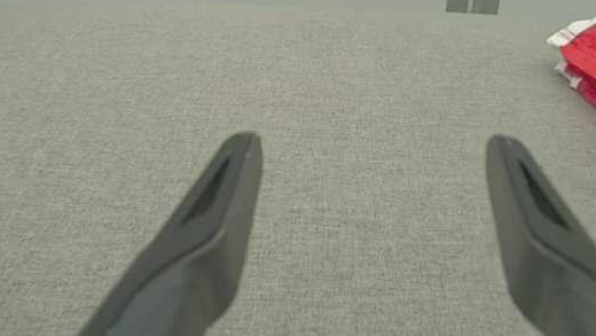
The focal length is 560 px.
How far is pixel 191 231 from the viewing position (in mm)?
82

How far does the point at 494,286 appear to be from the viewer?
0.789 feet

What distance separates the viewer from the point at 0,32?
0.468 metres

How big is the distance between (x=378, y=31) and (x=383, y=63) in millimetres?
65

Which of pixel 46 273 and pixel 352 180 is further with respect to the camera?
pixel 352 180

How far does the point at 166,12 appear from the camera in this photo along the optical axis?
500mm

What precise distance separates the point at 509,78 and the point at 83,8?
0.378 metres

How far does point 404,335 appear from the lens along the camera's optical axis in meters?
0.227

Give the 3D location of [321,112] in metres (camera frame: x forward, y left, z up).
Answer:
(0.341, -0.015, 0.034)

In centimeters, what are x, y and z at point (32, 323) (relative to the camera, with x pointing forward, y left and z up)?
(23.8, 10.5, -6.2)

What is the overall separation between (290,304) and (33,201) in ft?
0.468

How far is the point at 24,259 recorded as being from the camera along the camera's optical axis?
10.30 inches

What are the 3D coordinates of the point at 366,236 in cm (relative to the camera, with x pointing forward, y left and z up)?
(26.4, -3.2, -3.2)

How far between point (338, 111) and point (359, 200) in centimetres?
7.9

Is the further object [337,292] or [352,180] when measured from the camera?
[352,180]

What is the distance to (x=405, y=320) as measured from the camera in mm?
231

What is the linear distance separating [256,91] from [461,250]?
17.3 cm

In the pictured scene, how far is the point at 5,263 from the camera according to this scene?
0.261m

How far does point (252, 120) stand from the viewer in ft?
1.106

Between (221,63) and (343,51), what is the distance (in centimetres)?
8.9
